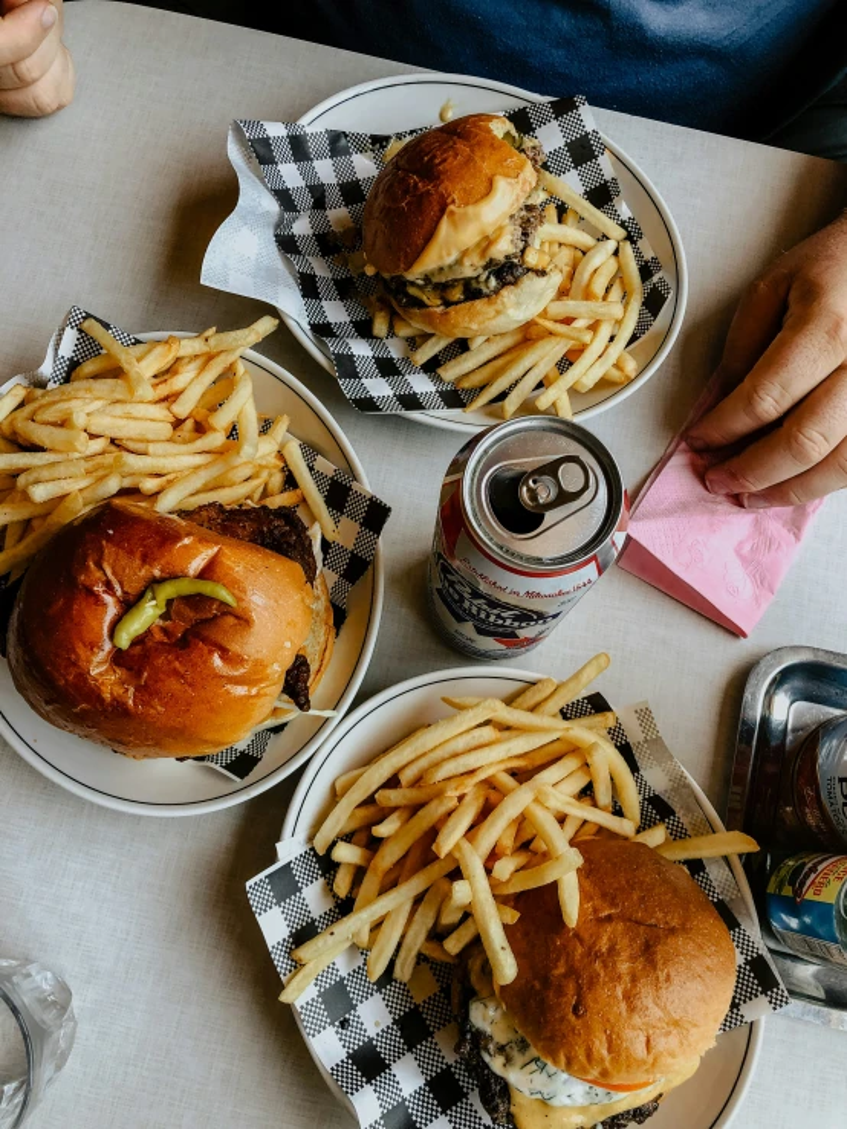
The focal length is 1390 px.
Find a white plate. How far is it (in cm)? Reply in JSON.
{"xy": [494, 97], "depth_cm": 69.4}
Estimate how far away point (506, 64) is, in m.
0.718
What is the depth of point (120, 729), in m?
0.545
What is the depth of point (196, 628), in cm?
54.2
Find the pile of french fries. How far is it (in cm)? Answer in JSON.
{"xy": [477, 828], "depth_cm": 57.1}
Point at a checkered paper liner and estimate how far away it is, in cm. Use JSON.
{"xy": [335, 197], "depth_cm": 67.7}
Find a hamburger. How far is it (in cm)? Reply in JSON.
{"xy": [184, 640], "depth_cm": 54.2}
